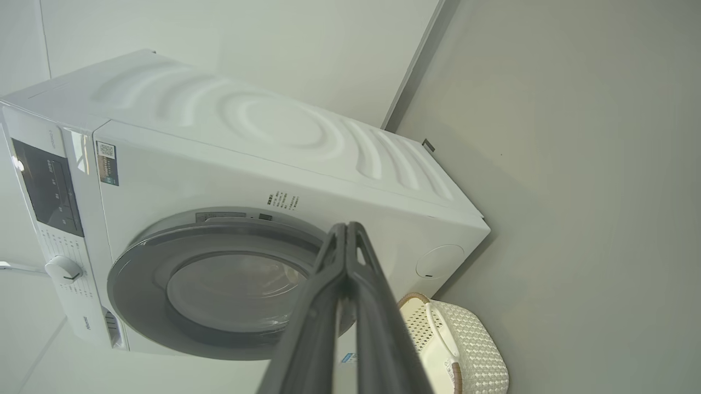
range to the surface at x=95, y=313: 42 cm
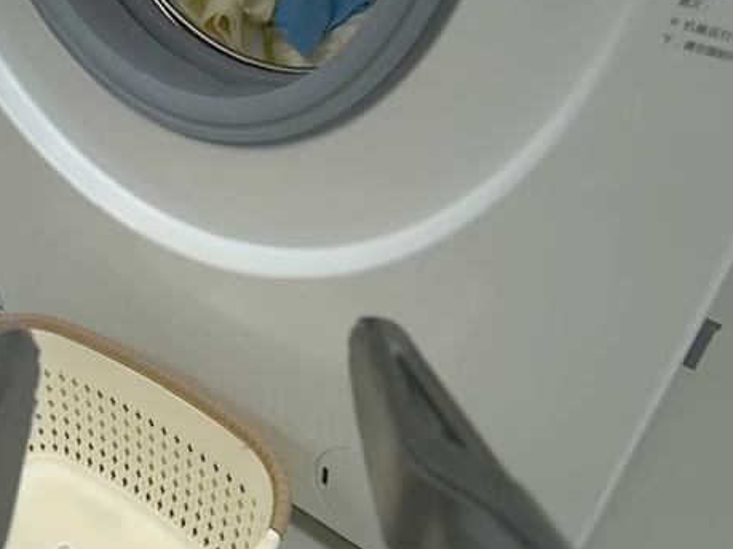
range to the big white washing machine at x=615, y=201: 34 cm
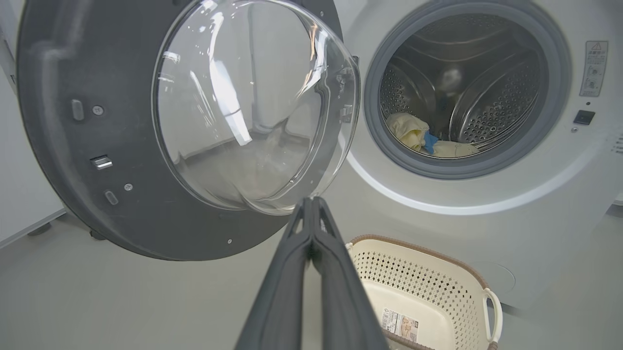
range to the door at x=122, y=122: 21 cm
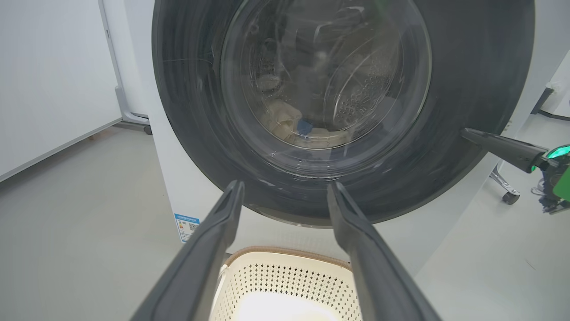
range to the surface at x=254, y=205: 40 cm
